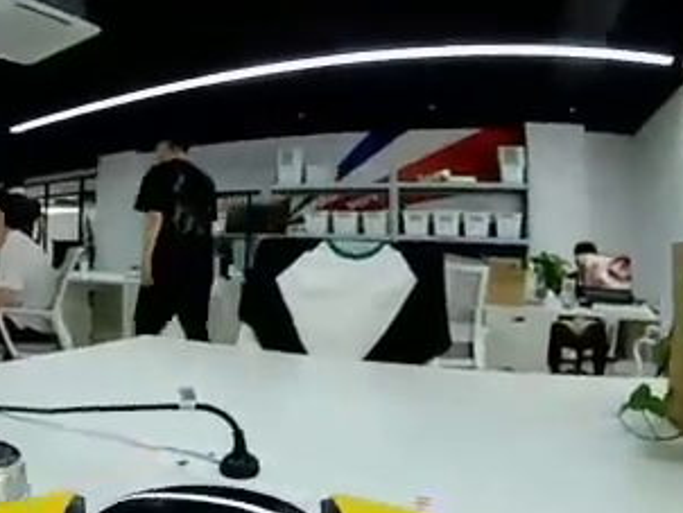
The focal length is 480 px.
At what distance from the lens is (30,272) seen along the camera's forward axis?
1886mm

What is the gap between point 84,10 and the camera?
2.519 m

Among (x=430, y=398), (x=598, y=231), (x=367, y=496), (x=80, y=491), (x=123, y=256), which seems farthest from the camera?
(x=123, y=256)

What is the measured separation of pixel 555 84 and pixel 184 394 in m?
4.889

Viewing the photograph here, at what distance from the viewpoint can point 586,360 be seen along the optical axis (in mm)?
3384

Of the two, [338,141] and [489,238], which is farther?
[338,141]

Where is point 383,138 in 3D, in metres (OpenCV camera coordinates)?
(0.500, -1.278, 5.169)

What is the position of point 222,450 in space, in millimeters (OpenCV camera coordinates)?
(-111, 193, 436)

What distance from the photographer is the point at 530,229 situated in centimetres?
452.1

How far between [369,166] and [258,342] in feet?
14.217

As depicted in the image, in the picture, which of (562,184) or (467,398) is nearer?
(467,398)

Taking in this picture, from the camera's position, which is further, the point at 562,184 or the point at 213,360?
the point at 562,184

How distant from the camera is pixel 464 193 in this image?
4.850 m

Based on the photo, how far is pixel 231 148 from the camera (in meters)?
5.434

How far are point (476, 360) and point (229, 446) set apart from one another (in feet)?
6.745

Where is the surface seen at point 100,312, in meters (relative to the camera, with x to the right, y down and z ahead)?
(-1.856, 0.438, 3.358)

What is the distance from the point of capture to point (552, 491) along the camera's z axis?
368 millimetres

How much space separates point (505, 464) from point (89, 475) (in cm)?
39.8

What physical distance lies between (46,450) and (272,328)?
0.686 meters

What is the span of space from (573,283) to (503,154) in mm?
2368

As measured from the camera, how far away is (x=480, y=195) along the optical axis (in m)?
4.791

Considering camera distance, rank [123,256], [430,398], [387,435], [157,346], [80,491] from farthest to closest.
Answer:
[123,256] > [157,346] > [430,398] > [387,435] > [80,491]

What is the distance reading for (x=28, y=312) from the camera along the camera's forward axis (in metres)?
1.821
